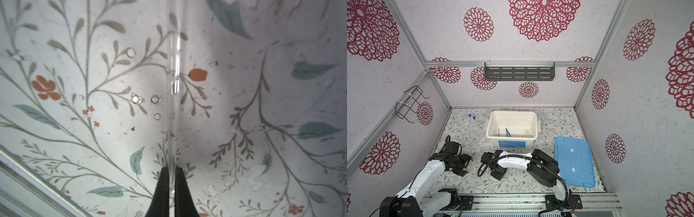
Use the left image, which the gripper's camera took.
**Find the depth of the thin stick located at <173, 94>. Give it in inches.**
3 inches.

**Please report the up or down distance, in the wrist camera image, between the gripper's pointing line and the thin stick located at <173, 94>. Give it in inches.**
2 inches up.

